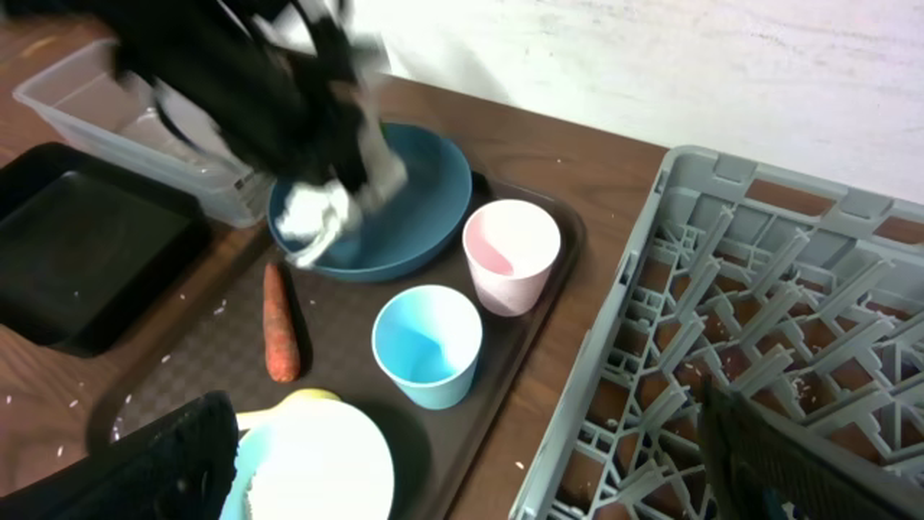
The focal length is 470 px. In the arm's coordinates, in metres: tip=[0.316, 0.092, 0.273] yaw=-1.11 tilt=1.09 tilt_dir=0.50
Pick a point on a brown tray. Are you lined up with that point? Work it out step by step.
Brown tray: at (217, 356)
Spot straight below the gripper: below the image
Offset right in the image ≈ -0.238 m
Offset up in the image ≈ 0.155 m
Image right, in the arm's axes = (cos(yaw), sin(yaw)) = (cos(-1.11), sin(-1.11)) = (0.445, -0.896)
Image up, in the arm's axes = (-sin(yaw), cos(yaw)) = (0.896, 0.445)
Move = offset right · image right + offset up · image up = -0.238 · (0.445, -0.896) + 0.155 · (0.896, 0.445) = (0.033, 0.282) m
New position = tip + move = (0.316, 0.092) + (0.033, 0.282) = (0.349, 0.374) m
Length of the move = √(0.033² + 0.282²) = 0.284 m
Lined up (within 0.02 m)? 0.284 ≥ 0.02, so no
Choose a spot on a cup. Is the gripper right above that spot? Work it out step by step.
Cup: at (511, 237)
Spot straight below the gripper: below the image
Offset right in the image ≈ 0.028 m
Offset up in the image ≈ 0.229 m
Image right, in the arm's axes = (cos(yaw), sin(yaw)) = (cos(-1.11), sin(-1.11)) = (0.445, -0.896)
Image up, in the arm's axes = (-sin(yaw), cos(yaw)) = (0.896, 0.445)
Move = offset right · image right + offset up · image up = 0.028 · (0.445, -0.896) + 0.229 · (0.896, 0.445) = (0.218, 0.077) m
New position = tip + move = (0.316, 0.092) + (0.218, 0.077) = (0.534, 0.169) m
Length of the move = √(0.218² + 0.077²) = 0.231 m
Lined up (within 0.02 m)? 0.231 ≥ 0.02, so no
